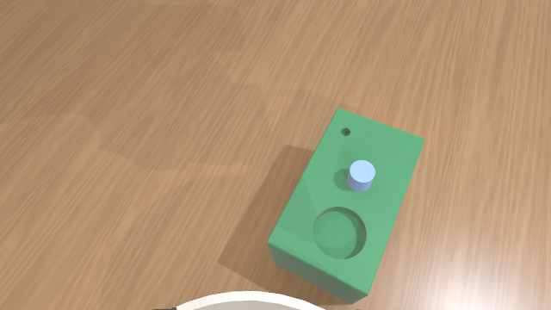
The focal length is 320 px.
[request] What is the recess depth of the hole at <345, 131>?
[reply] 4 mm
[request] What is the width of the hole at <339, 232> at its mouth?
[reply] 22 mm
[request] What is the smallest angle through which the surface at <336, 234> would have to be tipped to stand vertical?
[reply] 90°
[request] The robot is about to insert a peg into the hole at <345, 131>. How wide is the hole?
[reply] 5 mm
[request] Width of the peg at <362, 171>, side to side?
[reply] 10 mm
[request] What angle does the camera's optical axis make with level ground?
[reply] 61°
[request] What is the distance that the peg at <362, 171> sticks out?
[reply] 10 mm
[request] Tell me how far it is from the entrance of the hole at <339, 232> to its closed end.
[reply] 6 mm
